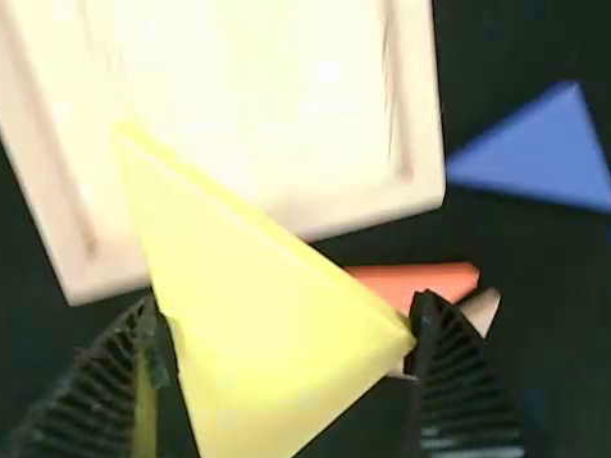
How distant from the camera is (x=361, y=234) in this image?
20.1 centimetres

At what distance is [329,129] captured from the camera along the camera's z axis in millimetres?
183

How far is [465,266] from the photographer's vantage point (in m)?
0.22

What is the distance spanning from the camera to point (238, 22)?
0.17 metres

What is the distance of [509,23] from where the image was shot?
0.19 meters

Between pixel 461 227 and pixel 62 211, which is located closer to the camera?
pixel 62 211

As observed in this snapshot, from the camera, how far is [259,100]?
0.17 meters

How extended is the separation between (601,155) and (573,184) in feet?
0.05

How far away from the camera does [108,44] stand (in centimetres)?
15.8

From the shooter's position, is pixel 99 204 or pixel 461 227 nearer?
pixel 99 204

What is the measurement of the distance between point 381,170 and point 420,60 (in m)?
0.04

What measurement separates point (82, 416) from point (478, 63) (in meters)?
0.16

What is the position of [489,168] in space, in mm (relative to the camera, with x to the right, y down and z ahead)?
(62, -20, 200)

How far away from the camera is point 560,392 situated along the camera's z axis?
0.826ft

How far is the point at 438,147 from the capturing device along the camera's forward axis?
195mm

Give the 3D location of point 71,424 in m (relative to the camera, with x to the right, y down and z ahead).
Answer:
(-0.037, 0.031, 0.090)

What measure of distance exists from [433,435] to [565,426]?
200 millimetres

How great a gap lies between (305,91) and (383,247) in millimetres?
62

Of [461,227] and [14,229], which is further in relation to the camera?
[461,227]

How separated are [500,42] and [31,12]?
0.14 meters

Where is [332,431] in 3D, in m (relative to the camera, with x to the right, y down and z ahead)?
(0.010, 0.080, 0.228)
